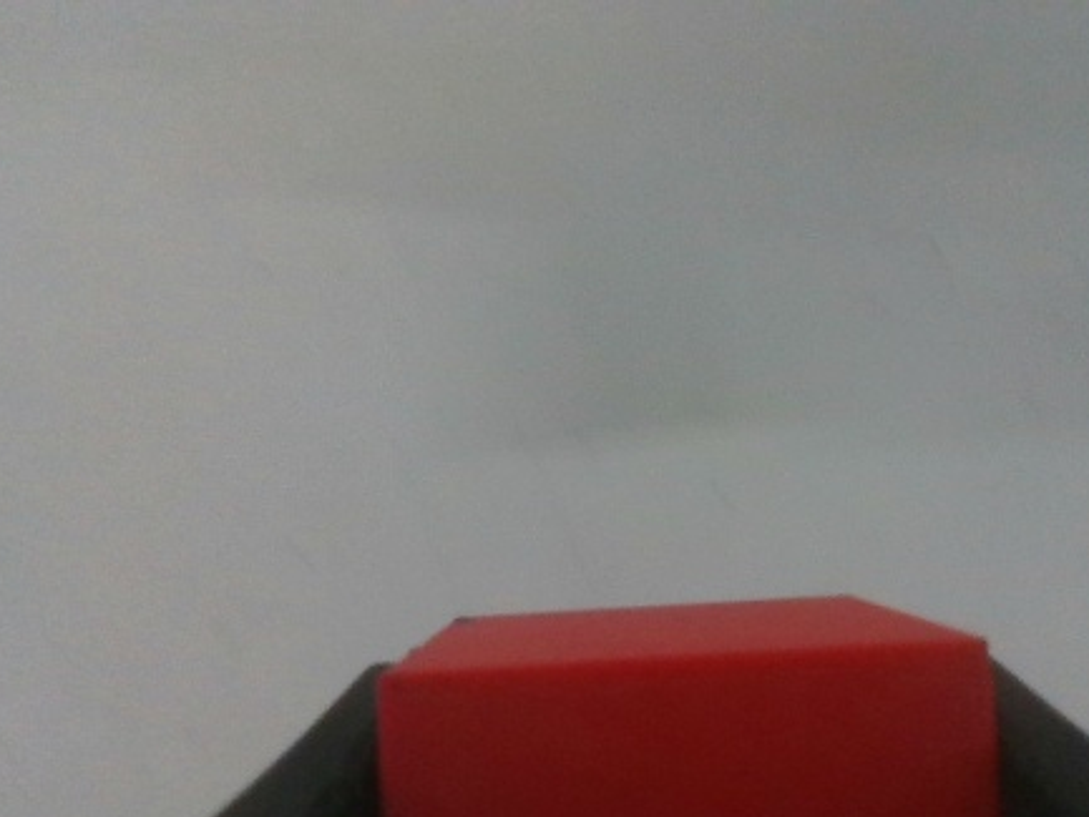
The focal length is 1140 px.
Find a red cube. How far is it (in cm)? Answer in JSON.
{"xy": [707, 752], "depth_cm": 9.6}
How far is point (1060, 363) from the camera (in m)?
0.255
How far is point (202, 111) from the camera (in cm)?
22.4
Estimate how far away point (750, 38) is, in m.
0.251
